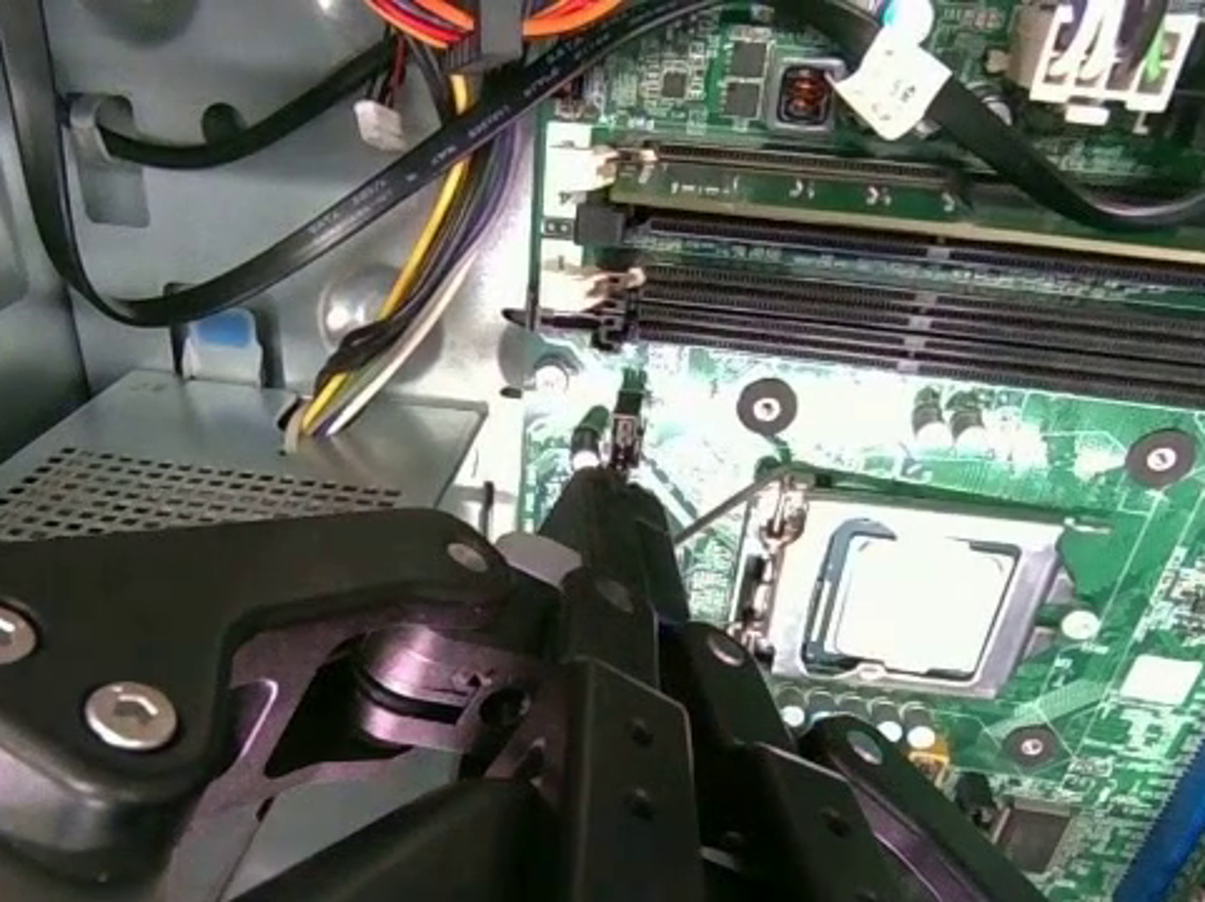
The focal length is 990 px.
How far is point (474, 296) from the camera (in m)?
0.207
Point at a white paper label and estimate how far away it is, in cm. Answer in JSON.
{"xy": [893, 88], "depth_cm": 15.0}
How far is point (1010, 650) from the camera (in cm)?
21.2
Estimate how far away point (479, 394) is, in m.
0.219
